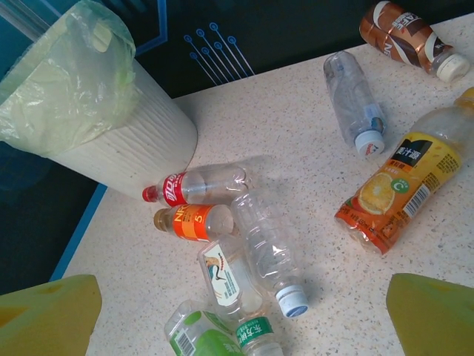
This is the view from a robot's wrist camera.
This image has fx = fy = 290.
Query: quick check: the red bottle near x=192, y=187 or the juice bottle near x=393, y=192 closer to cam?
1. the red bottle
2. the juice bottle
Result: 2.
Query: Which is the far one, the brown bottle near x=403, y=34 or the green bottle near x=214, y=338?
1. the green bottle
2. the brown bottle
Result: 2.
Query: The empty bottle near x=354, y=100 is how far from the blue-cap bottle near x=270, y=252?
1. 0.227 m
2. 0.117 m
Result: 1.
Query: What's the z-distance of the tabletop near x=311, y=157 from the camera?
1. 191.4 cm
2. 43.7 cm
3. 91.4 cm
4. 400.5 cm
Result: 2.
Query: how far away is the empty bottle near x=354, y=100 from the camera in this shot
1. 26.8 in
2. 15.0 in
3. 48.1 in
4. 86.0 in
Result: 2.
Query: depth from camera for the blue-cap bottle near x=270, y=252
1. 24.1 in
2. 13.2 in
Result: 2.
